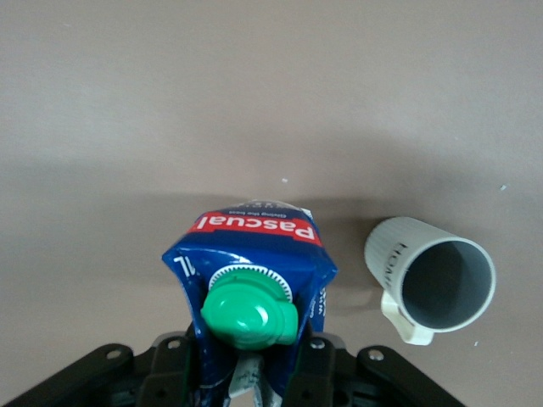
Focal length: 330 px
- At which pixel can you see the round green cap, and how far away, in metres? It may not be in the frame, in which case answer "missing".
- (249, 312), 0.114 metres
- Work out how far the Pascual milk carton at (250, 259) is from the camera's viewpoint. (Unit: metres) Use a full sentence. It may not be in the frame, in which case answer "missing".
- The Pascual milk carton at (250, 259) has a depth from the camera of 0.118 metres.
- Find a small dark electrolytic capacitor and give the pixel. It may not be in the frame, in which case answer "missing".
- missing
